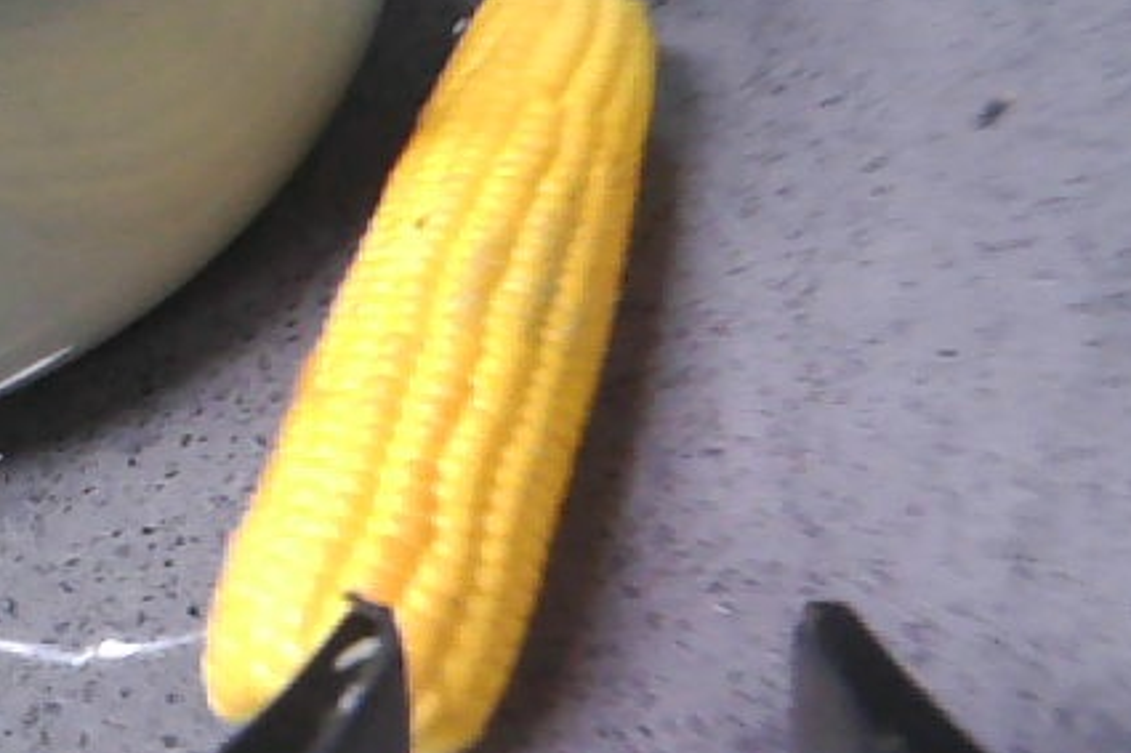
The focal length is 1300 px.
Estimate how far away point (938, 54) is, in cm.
27.9
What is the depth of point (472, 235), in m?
0.22
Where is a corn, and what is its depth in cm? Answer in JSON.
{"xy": [416, 474], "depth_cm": 19.6}
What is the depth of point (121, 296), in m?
0.24
